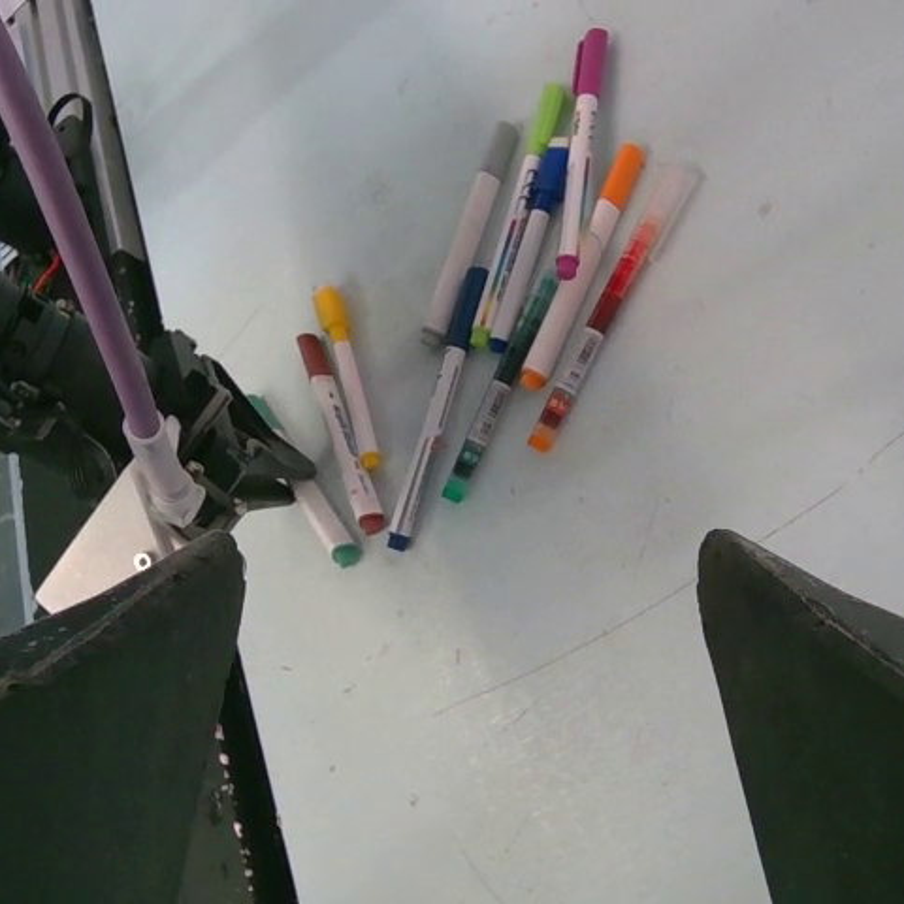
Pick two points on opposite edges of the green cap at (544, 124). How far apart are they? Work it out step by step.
Physical size ≈ 3.8 cm
Edge pixels: (535, 153), (559, 84)
Apparent size = √((559 - 535)² + (153 - 84)²) = 73 px
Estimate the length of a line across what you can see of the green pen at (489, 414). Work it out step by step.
Physical size ≈ 11.5 cm
Edge pixels: (452, 499), (552, 272)
Apparent size = √((552 - 452)² + (499 - 272)²) = 248 px
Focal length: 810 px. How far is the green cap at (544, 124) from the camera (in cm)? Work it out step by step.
Depth = focal length · physical size / apparent size = 810 · 3.8 / 73 = 42.2 cm
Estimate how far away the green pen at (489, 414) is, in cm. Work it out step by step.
Depth = focal length · physical size / apparent size = 810 · 11.5 / 248 = 37.6 cm
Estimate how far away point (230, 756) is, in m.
0.40
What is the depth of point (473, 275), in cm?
39.3
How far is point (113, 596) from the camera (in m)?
0.11
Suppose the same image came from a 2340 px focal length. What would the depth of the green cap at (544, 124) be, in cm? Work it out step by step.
Depth = focal length · physical size / apparent size = 2340 · 3.8 / 73 = 121.8 cm
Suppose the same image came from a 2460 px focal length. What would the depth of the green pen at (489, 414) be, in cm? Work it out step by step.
Depth = focal length · physical size / apparent size = 2460 · 11.5 / 248 = 114.1 cm
